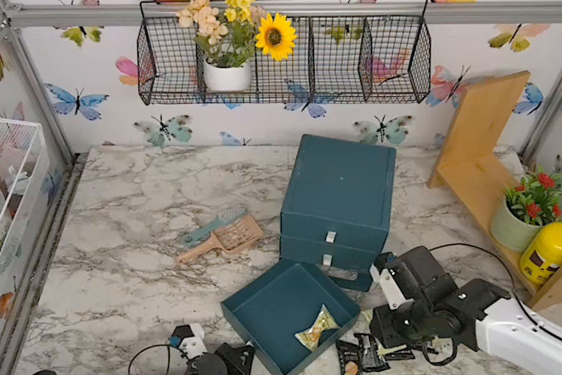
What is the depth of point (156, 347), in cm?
80.4
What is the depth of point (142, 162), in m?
1.210
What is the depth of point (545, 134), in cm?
118.4
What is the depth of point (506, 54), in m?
1.041
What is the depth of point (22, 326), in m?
0.967
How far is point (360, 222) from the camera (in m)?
0.820
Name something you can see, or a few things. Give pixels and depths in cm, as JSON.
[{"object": "teal bottom drawer", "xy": [272, 313], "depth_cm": 95.0}, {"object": "white flower pot with sunflower", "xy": [230, 34], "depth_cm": 87.8}, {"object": "wooden zigzag shelf", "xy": [468, 174], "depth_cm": 110.4}, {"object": "teal drawer cabinet", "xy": [335, 207], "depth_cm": 83.9}, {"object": "green pot red flowers", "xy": [534, 201], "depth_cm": 88.3}, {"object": "small wooden dustpan brush", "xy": [234, 231], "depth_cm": 108.2}]
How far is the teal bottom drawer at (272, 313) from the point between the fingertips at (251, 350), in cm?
9.4
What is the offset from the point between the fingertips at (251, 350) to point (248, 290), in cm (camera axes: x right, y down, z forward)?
-0.8, -10.2, 4.4
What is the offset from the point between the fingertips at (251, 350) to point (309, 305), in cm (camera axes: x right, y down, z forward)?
11.2, -6.7, 7.3
